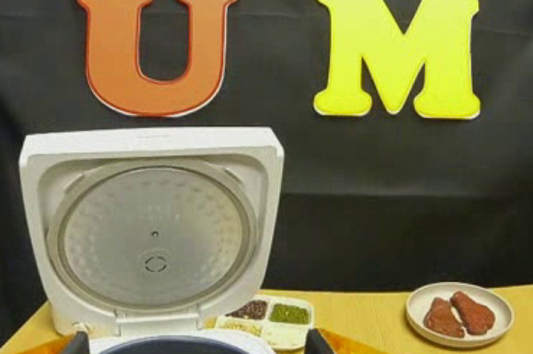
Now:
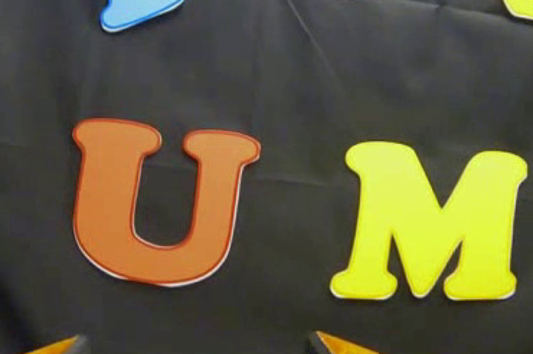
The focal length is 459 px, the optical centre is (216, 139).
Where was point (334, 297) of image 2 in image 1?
[318, 114]
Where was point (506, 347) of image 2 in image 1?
[480, 167]
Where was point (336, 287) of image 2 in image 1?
[318, 105]
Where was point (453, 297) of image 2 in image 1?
[423, 114]
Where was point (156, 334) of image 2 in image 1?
hidden
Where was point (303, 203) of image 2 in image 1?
[282, 34]
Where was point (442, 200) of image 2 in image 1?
[404, 27]
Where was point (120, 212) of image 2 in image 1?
[125, 57]
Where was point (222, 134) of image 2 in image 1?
out of view
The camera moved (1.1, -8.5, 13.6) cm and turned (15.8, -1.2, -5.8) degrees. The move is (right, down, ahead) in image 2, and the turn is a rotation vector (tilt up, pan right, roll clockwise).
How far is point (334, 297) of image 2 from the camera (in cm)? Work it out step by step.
Same point in image 1: (318, 114)
Lens distortion: too large to triangulate
Estimated depth: about 66.8 cm
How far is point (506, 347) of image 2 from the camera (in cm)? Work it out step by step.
Same point in image 1: (480, 167)
Lens distortion: too large to triangulate
Estimated depth: about 59.5 cm
